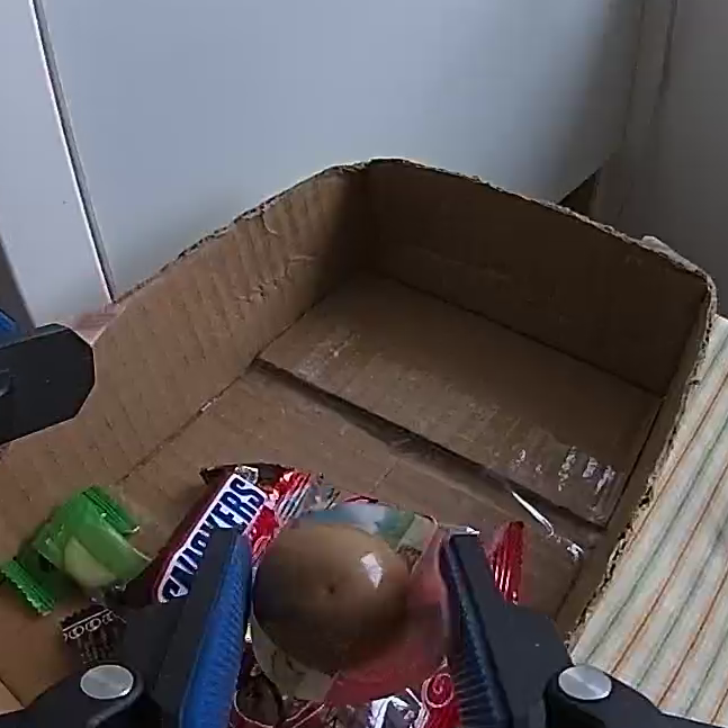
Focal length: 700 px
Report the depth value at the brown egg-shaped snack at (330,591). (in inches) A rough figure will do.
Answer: 4 inches
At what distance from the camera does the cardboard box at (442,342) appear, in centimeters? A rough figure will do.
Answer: 29 centimeters
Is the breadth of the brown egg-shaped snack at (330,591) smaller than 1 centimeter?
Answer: no
